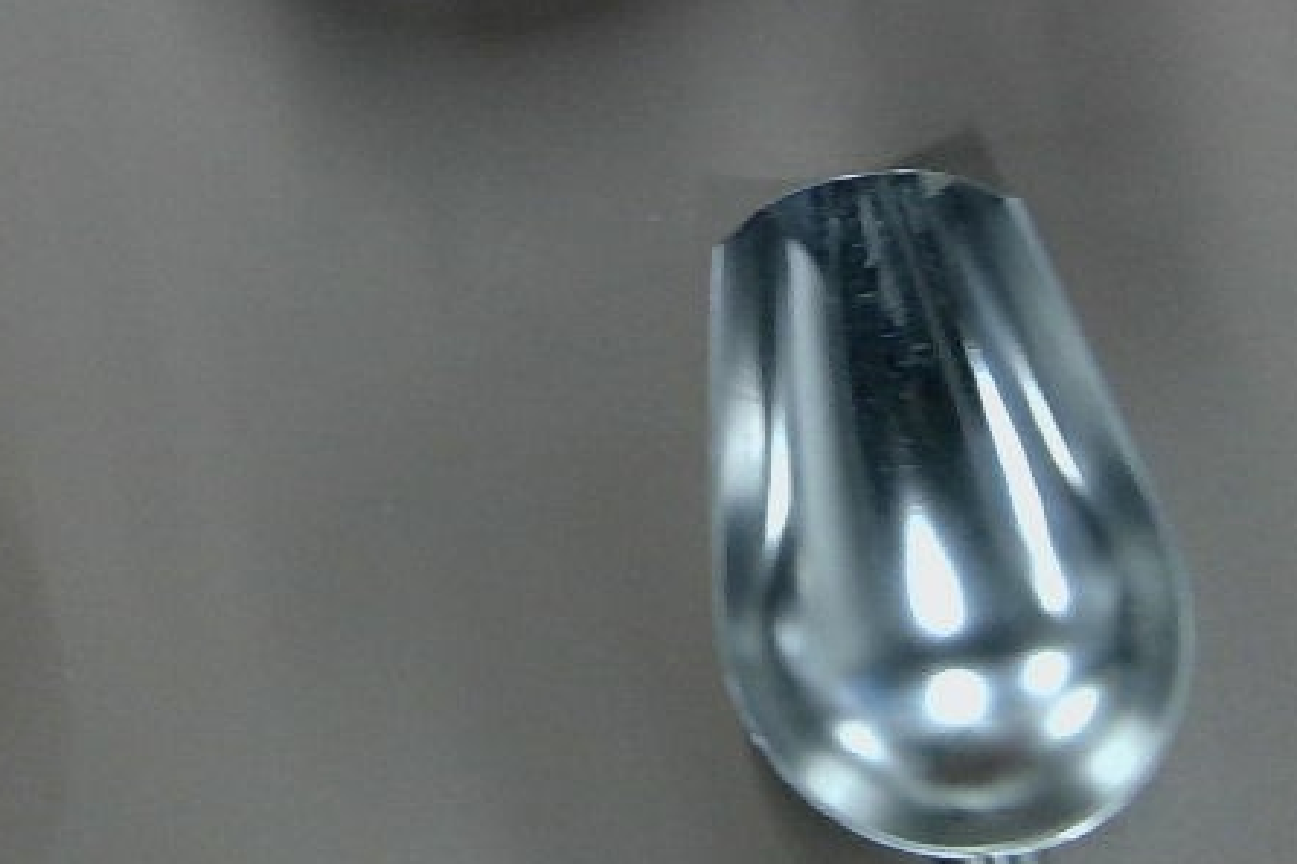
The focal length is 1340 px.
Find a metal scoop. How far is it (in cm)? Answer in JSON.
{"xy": [952, 592], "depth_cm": 28.6}
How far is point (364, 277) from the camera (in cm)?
34.4
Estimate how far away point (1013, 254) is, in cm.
30.6
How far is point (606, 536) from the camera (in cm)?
33.6
